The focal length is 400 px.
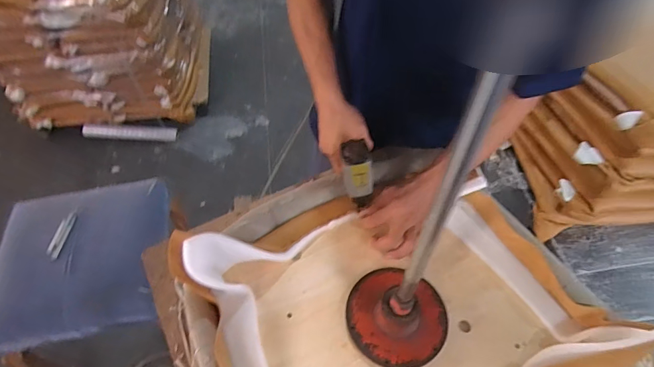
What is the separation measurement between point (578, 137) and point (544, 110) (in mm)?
122

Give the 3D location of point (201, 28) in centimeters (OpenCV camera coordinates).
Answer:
(-78.9, -97.7, 250.1)

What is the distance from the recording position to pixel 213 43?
103.70 inches

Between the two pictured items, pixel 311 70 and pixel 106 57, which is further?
pixel 106 57

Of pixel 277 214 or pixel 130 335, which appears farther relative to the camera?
pixel 130 335

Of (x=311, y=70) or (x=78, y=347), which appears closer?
(x=311, y=70)

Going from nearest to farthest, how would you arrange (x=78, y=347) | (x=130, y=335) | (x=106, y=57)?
(x=78, y=347)
(x=130, y=335)
(x=106, y=57)

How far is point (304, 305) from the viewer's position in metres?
0.596

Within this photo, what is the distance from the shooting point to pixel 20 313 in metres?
1.015

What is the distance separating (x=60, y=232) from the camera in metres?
1.086

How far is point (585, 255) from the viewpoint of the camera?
102.3 centimetres

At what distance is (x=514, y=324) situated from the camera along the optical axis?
1.924 feet

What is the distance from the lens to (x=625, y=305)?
943 mm

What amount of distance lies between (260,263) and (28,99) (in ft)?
6.689

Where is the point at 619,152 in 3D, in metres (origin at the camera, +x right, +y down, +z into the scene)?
(0.652, -0.070, 0.884)

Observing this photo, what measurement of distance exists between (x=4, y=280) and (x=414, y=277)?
3.618ft

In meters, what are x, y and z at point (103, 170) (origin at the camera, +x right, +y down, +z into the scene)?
(-1.252, -0.073, 2.224)

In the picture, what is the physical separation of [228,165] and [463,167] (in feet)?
6.648

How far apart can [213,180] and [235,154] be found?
0.200m

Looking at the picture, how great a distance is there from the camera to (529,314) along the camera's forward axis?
0.594 meters

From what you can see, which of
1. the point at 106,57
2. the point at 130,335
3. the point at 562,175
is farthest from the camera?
the point at 106,57

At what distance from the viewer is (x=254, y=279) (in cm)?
62.7

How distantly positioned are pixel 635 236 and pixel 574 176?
0.864 ft
